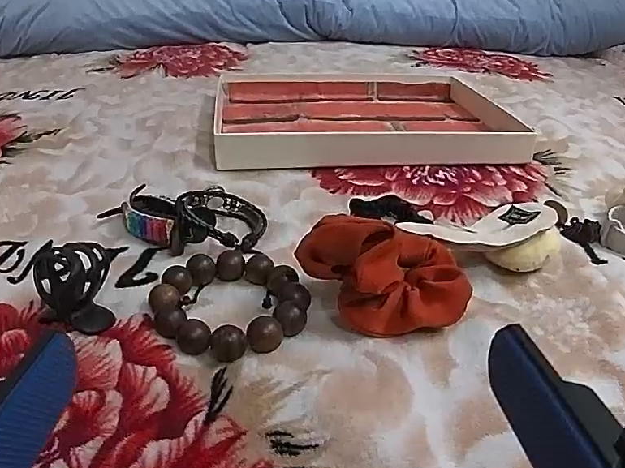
**Question:** The rust-orange fabric scrunchie is the goal: which vertical direction on screen gets the tray at (374, 147) there?
**Answer:** down

**Question:** The tray at (374, 147) stays put; to reach it, must the rust-orange fabric scrunchie move farther from the camera or closer to it?
**Answer:** farther

